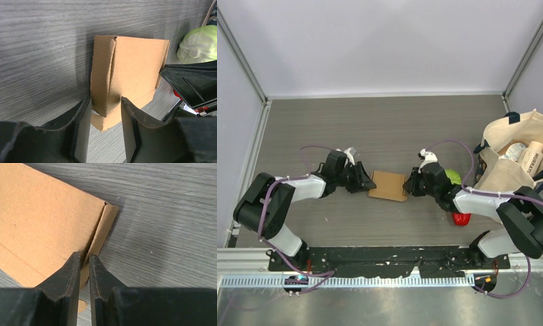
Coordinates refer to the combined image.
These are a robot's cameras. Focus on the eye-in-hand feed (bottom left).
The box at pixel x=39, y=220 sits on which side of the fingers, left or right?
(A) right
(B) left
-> (B)
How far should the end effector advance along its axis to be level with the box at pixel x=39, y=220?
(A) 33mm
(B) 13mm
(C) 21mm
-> (A)
